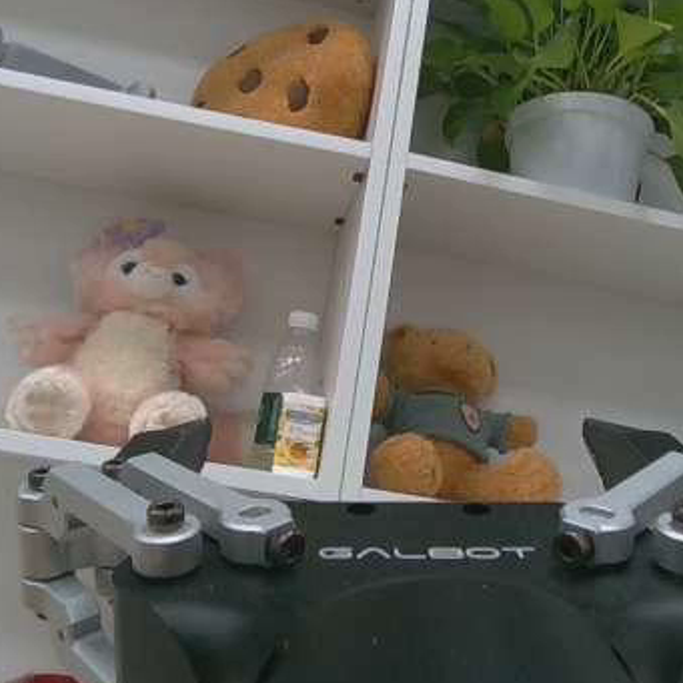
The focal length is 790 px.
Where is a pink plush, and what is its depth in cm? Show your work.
Position in the image: (127, 369)
Edge pixels: (31, 322), (230, 342)
Size in the image = sqrt((230 - 31)^2 + (342 - 322)^2) = 200 px
True size: about 20.6 cm
Distance = focal length * true size / size in the image = 790 * 20.6 / 200 = 81.4 cm
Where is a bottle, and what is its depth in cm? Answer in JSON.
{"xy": [297, 369], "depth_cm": 83.1}
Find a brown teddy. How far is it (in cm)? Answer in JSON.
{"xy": [421, 419], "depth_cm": 85.9}
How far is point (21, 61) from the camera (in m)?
0.82
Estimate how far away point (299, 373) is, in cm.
82.9
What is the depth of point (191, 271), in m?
0.89
